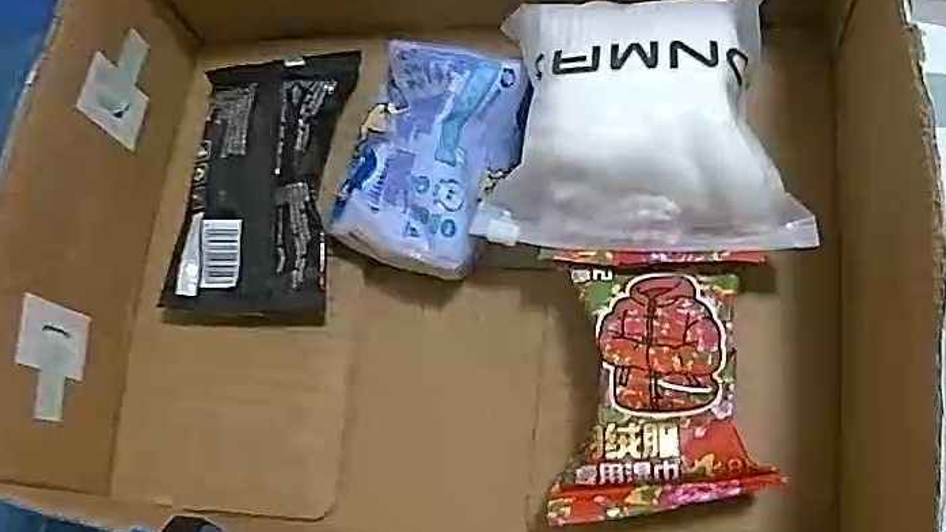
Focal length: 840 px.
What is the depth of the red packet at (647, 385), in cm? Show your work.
True span ≈ 9.3 cm
Edges: (632, 267), (665, 513)
Span in pixels = √((665 - 632)² + (513 - 267)²) = 248 px
Distance = focal length · true span / span in pixels = 840 · 9.3 / 248 = 31.5 cm
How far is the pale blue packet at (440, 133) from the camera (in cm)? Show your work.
True span ≈ 9.6 cm
Edges: (392, 266), (471, 50)
Span in pixels = √((471 - 392)² + (266 - 50)²) = 230 px
Distance = focal length · true span / span in pixels = 840 · 9.6 / 230 = 35.1 cm
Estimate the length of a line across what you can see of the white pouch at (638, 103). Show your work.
True span ≈ 10.1 cm
Edges: (632, 3), (649, 256)
Span in pixels = √((649 - 632)² + (256 - 3)²) = 254 px
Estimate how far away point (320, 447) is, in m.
0.341
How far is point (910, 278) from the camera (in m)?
0.245
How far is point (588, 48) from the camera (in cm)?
31.6
